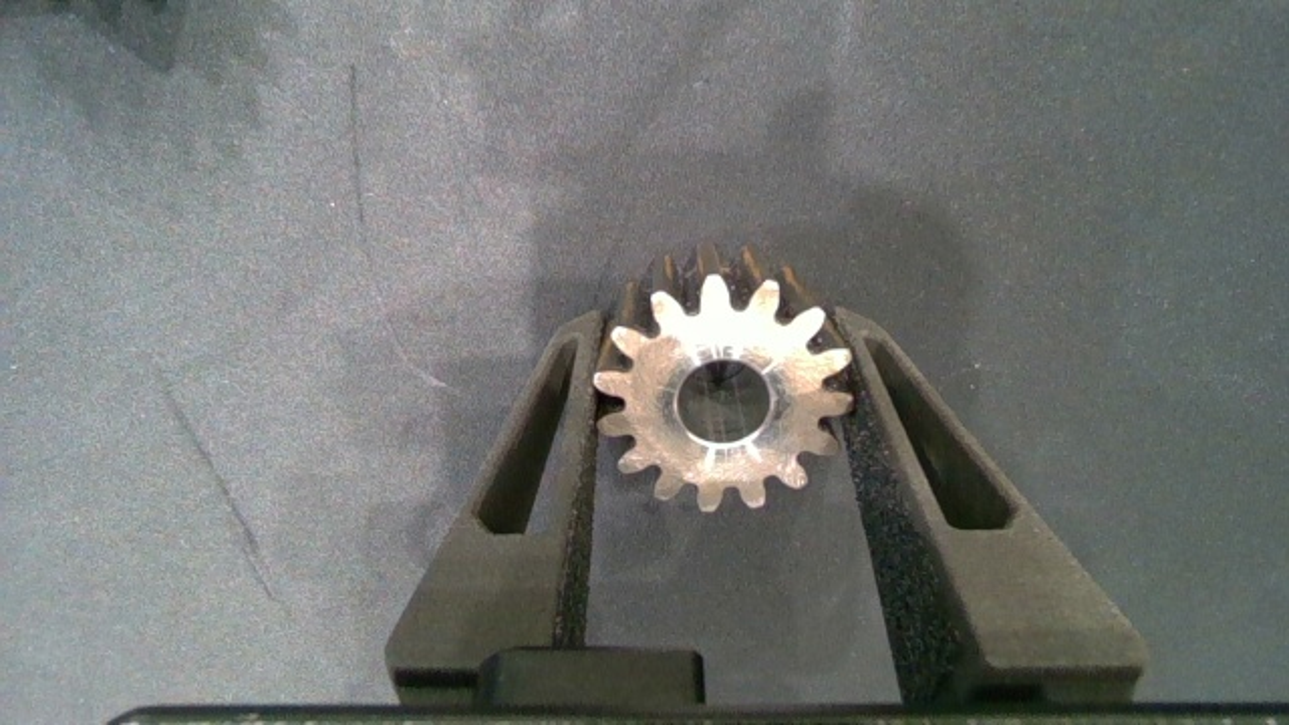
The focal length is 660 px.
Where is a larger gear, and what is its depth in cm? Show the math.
Position in the image: (728, 335)
Endpoints: (601, 392), (836, 392)
Span in pixels = 836 − 601 = 235 px
Real span ≈ 3.6 cm
Distance = focal length × real span ÷ span in pixels = 660 × 3.6 ÷ 235 = 10.1 cm
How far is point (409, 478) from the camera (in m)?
0.14
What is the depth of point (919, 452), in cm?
9.6
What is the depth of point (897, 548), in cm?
8.5
